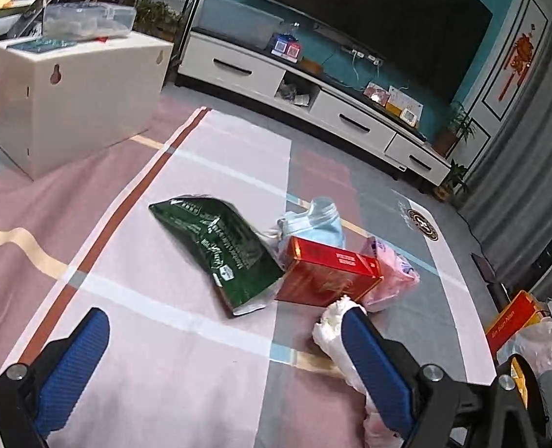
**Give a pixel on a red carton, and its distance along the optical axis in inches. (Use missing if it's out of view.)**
(325, 273), 8.9 inches

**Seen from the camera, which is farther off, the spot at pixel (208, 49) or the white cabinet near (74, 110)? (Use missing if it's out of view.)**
The spot at pixel (208, 49)

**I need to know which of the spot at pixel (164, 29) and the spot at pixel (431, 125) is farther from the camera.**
The spot at pixel (431, 125)

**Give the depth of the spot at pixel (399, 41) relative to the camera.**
Approx. 66.2 inches

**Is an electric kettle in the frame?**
No

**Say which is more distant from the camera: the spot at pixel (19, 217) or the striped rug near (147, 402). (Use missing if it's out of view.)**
The spot at pixel (19, 217)

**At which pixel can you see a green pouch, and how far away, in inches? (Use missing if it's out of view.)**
(221, 246), 8.9 inches

